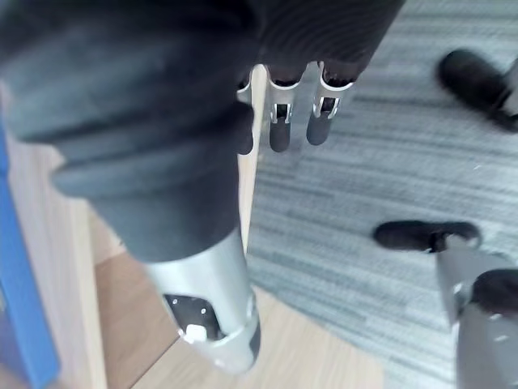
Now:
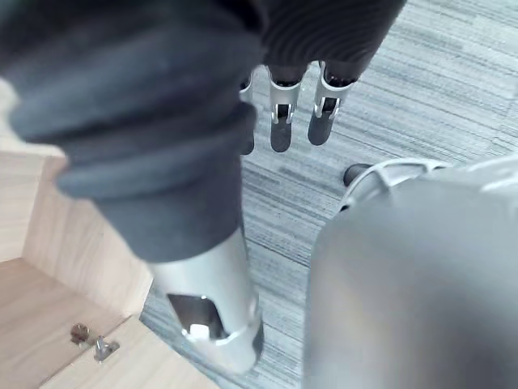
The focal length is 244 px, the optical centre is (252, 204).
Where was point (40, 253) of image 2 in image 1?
hidden
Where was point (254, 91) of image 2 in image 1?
hidden
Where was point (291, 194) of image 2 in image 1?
[364, 134]
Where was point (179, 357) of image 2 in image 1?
[282, 313]
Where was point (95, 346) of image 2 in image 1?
hidden
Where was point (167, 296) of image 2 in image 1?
on the gripper
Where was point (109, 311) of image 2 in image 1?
hidden
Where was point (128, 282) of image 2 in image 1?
hidden
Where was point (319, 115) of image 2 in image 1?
on the gripper
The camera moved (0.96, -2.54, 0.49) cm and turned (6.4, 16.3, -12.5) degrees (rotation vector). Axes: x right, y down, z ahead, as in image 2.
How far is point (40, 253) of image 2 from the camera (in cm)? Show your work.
Same point in image 1: hidden, so can't triangulate
Estimated depth ≈ 66.3 cm
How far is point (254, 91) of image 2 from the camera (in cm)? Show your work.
Same point in image 1: hidden, so can't triangulate
Estimated depth ≈ 59.1 cm
